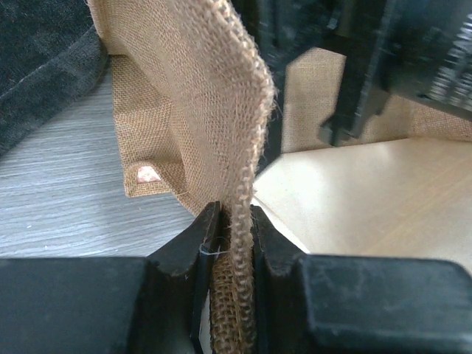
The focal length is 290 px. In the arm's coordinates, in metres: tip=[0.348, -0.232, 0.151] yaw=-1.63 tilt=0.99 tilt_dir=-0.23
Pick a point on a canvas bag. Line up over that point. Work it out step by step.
Canvas bag: at (197, 86)
Going straight down, the gripper lands at: (197, 207)
Gap right in the image ~ -0.023 m
Gap up in the image ~ 0.051 m
Image right, in the arm's axes = (cos(yaw), sin(yaw)) = (cos(-1.63), sin(-1.63)) = (-0.059, -0.998)
Image up, in the arm's axes = (-sin(yaw), cos(yaw)) = (0.998, -0.059)
Move = gap right * image right + gap up * image up = -0.023 * (-0.059, -0.998) + 0.051 * (0.998, -0.059) = (0.052, 0.020) m
Target = tip + move = (0.348, -0.232) + (0.052, 0.020) = (0.400, -0.212) m
Distance to move = sqrt(0.052**2 + 0.020**2) = 0.056 m
Already lined up (within 0.02 m)? 0.056 >= 0.02, so no
